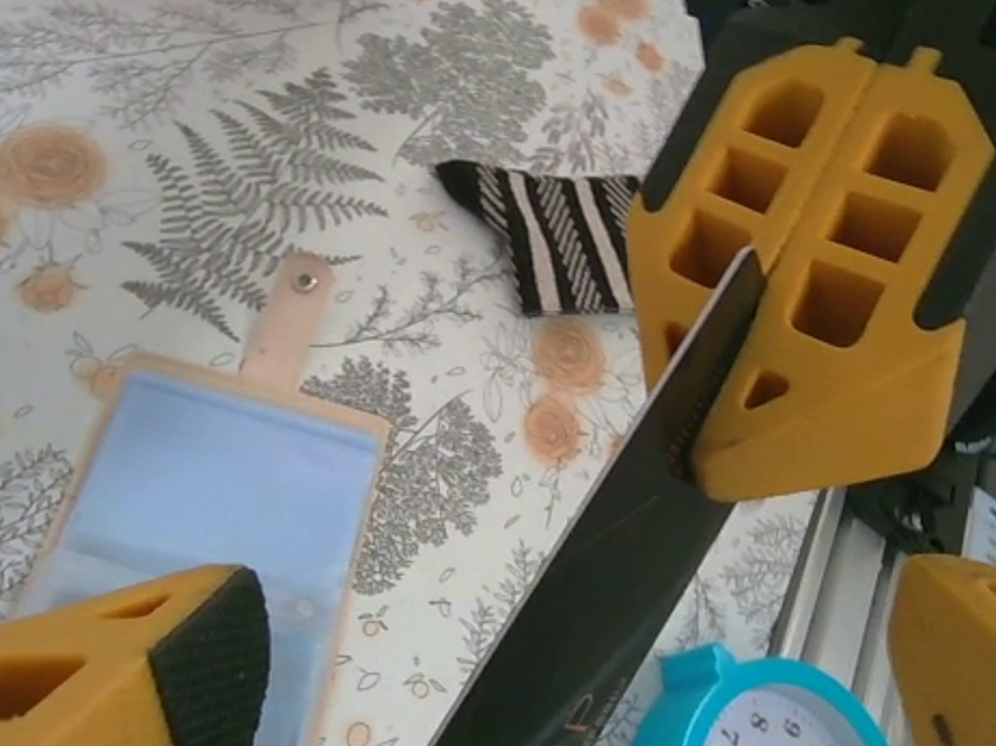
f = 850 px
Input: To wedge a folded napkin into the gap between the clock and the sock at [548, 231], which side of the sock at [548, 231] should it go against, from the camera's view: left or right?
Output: Right.
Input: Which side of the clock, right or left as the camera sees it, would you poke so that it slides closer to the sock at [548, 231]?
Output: Right.
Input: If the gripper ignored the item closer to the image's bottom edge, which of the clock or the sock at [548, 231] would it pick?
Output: The sock.
